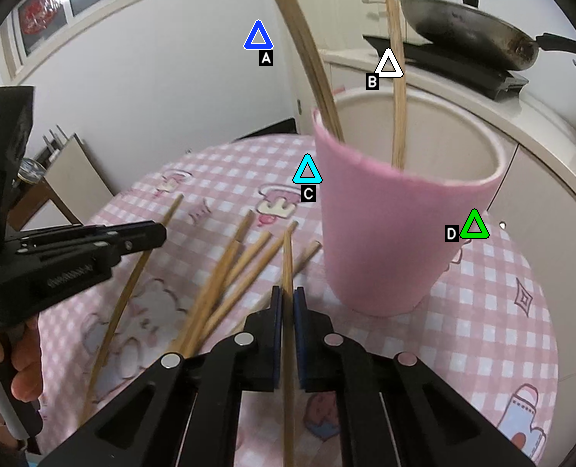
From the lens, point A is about 1.057 metres away.
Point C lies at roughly 0.236 metres from the camera.
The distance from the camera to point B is 0.309 metres.
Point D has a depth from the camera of 0.069 metres.
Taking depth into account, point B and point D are 0.396 metres apart.
